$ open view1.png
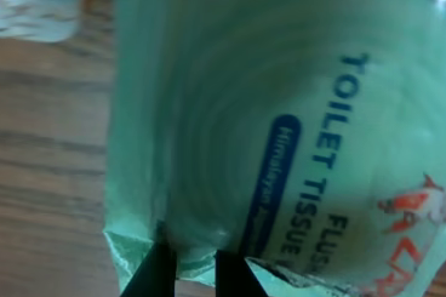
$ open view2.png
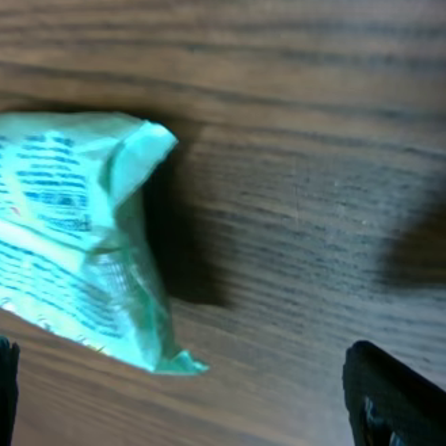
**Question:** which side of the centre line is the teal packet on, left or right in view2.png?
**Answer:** left

